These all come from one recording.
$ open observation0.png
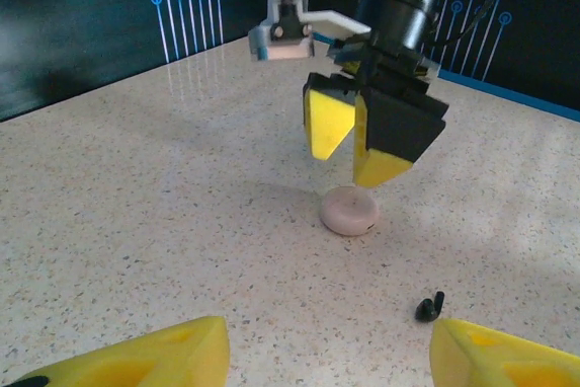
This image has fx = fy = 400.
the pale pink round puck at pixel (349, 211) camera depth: 0.32 m
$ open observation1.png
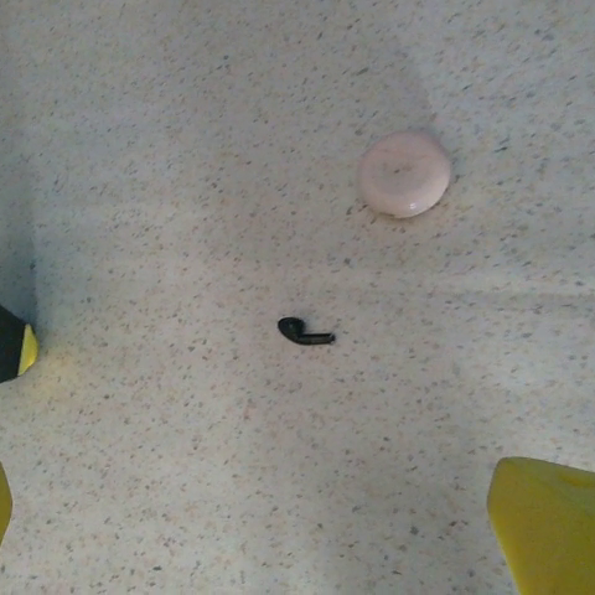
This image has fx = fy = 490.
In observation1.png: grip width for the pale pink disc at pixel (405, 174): 0.05 m
